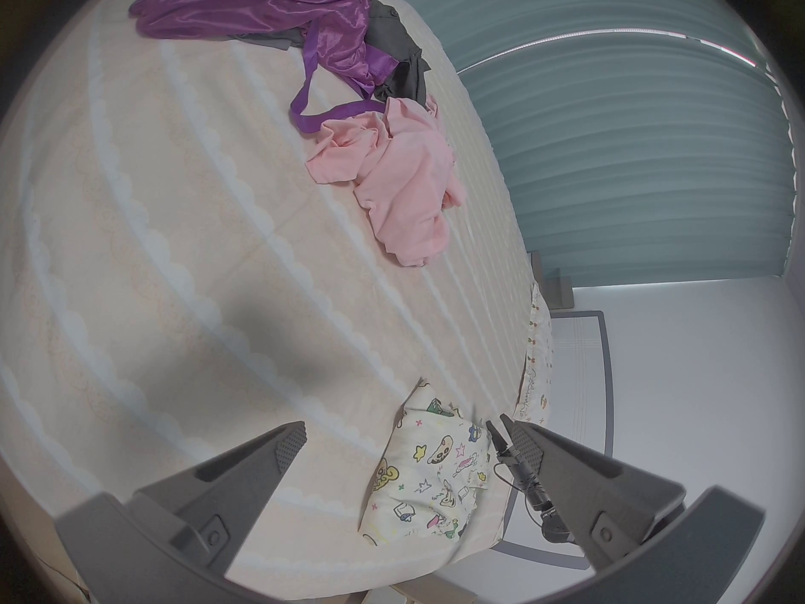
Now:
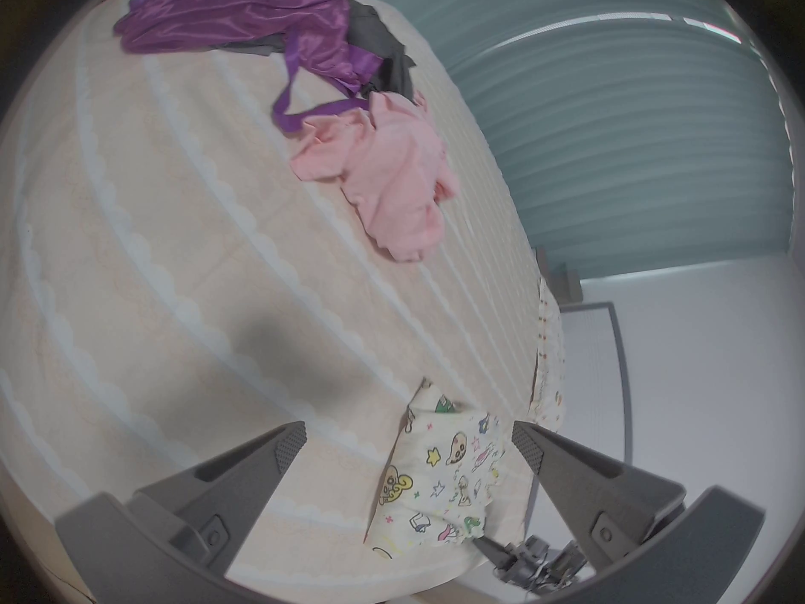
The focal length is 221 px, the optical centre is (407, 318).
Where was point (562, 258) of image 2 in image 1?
[556, 264]
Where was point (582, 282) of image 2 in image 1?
[574, 289]
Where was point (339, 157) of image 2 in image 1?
[354, 162]
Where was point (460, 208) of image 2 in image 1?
[462, 213]
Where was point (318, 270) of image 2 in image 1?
[330, 273]
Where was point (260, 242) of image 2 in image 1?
[277, 244]
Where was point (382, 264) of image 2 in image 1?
[389, 268]
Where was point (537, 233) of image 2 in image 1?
[533, 238]
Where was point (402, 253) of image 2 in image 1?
[409, 259]
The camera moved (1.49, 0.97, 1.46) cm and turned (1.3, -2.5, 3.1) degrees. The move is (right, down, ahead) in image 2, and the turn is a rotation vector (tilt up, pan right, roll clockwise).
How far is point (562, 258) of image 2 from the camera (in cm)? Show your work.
In image 1: (556, 264)
Lens distortion: too large to triangulate
Depth ≈ 142.1 cm
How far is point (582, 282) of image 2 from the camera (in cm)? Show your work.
In image 1: (574, 289)
Lens distortion: too large to triangulate
Depth ≈ 140.8 cm
